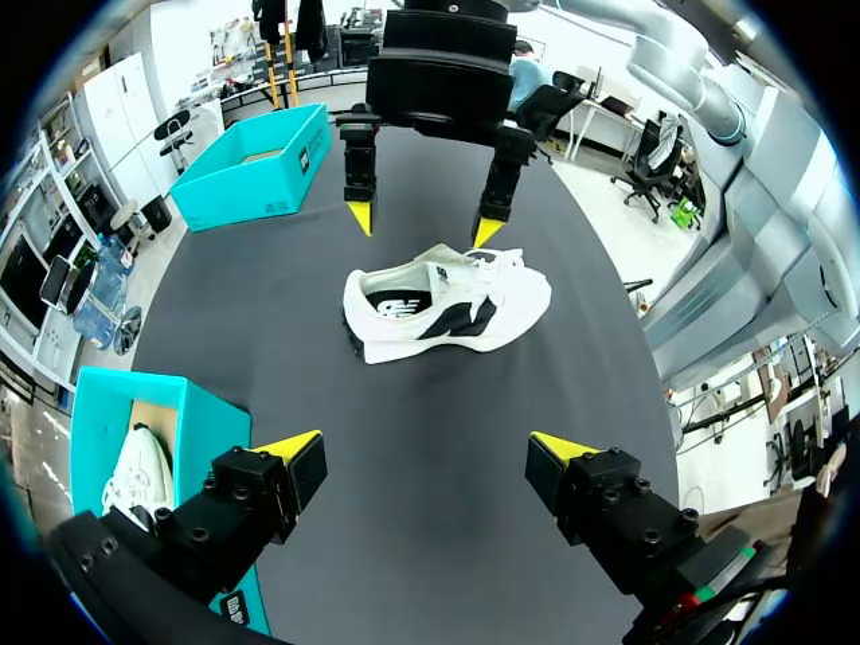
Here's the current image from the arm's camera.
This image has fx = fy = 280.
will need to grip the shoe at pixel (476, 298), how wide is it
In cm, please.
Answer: 12.4 centimetres
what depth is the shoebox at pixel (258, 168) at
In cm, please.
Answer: 38.8 centimetres
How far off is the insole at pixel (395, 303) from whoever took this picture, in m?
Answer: 0.357 metres
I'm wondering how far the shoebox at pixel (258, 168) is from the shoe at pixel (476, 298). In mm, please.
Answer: 451 millimetres
